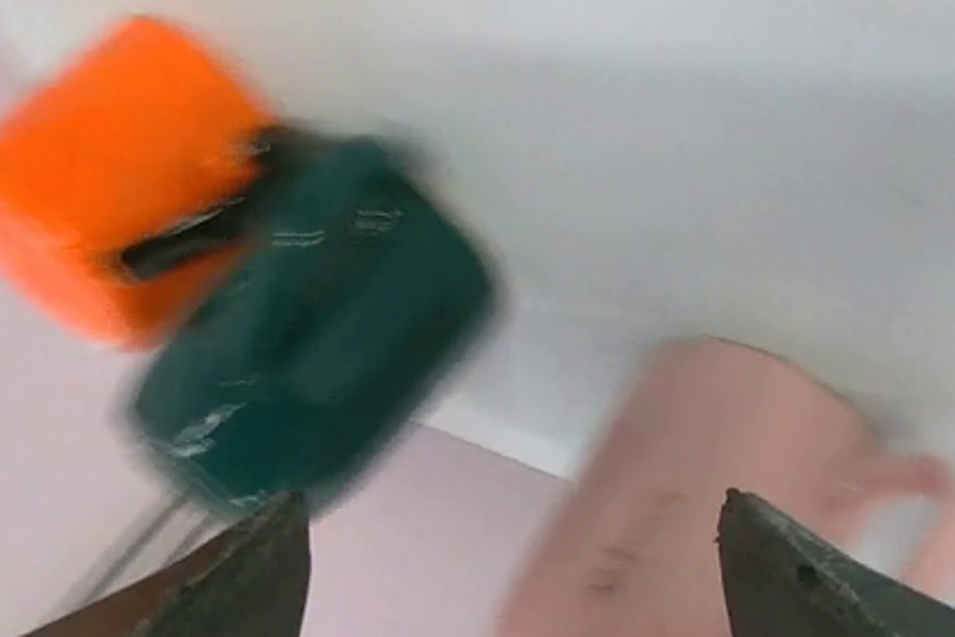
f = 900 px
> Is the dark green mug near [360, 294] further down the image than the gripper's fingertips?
No.
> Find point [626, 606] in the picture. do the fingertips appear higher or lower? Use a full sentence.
In the picture, the fingertips appear higher than point [626, 606].
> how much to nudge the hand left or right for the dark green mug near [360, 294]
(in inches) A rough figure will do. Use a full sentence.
Lining my fingers up with the dark green mug near [360, 294] takes a sideways move of 2 in left.
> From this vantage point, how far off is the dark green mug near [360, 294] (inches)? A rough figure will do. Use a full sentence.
The dark green mug near [360, 294] lies at roughly 10 in from the camera.
